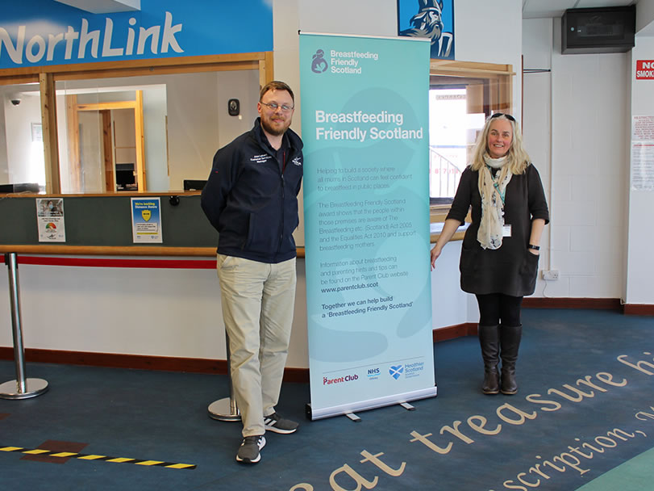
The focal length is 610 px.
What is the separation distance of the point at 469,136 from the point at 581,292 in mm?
2240

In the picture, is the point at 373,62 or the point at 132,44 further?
the point at 132,44

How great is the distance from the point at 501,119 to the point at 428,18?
3.67 ft

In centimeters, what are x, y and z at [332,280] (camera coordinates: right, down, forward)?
(3, 19, 338)

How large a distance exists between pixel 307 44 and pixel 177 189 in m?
2.15

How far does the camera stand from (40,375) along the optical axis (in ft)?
14.2

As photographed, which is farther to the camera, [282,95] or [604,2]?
[604,2]

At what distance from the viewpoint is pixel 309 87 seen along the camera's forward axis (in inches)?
129

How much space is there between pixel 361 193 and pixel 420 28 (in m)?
1.50

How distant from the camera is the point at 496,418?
3.35 meters

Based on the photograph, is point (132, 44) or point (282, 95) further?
point (132, 44)

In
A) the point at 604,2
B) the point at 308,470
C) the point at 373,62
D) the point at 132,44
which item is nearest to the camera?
the point at 308,470

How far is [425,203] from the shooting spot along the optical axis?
358 cm

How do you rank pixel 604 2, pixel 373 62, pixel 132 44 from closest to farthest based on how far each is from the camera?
pixel 373 62 → pixel 132 44 → pixel 604 2

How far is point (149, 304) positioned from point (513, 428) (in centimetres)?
257

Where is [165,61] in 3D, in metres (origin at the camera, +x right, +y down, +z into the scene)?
(-1.06, -1.21, 4.07)

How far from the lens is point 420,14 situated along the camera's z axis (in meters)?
4.15

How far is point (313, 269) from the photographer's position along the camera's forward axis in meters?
3.34

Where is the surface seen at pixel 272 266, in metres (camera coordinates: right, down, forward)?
(-0.27, 0.10, 3.07)

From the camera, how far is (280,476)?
280cm

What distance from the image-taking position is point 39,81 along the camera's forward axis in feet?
14.3

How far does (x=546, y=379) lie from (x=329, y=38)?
8.32 feet

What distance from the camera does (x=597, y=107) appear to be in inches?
232
